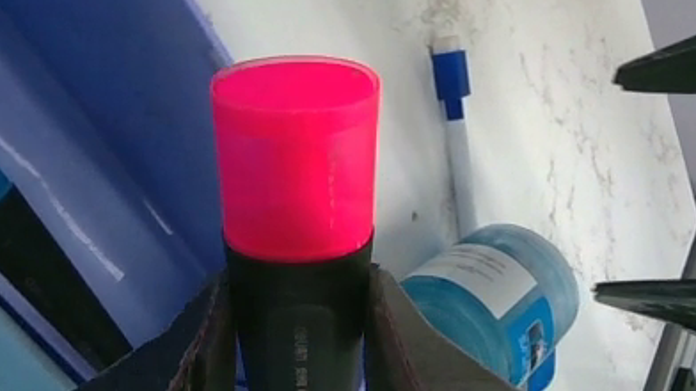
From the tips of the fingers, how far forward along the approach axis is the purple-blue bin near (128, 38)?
6.0 centimeters.
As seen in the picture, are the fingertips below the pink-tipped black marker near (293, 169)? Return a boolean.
True.
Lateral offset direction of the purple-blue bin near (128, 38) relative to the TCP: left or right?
Left.
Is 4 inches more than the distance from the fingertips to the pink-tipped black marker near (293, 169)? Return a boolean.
True
